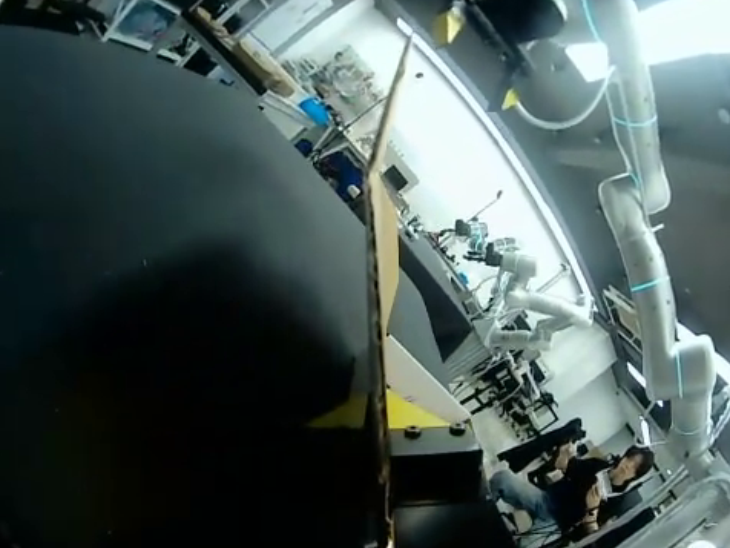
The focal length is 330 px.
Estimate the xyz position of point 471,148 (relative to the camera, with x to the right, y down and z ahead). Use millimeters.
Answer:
(1576, -1893, 4389)

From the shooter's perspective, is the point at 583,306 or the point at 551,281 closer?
the point at 583,306

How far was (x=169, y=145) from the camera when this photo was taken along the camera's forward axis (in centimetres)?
24.6

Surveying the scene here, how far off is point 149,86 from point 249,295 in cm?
29.8

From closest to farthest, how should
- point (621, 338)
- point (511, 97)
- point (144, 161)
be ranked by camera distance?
1. point (144, 161)
2. point (511, 97)
3. point (621, 338)

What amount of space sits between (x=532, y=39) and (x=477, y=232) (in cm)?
202.3

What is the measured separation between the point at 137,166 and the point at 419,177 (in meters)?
4.71

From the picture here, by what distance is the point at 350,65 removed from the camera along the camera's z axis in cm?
409.3

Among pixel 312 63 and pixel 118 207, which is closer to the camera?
pixel 118 207

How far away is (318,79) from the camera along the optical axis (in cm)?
417.2

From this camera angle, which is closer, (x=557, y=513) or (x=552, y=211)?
(x=557, y=513)

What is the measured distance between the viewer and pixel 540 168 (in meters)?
3.95

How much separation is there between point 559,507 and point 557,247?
14.750 ft

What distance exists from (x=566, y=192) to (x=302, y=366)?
4.97 m

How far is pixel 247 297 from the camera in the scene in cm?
22.1

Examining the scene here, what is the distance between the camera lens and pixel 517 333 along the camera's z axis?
180.5 cm

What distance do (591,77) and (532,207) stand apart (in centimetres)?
332.8

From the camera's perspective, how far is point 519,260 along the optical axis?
4.687 ft

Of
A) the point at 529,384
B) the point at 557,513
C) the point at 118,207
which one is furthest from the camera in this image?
the point at 529,384

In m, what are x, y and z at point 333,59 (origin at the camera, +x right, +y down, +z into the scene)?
(-0.498, -3.230, 4.064)

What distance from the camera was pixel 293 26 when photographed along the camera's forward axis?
3.21 metres

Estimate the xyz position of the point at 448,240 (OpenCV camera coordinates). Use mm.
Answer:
(1133, -462, 4278)

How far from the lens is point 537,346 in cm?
166.0
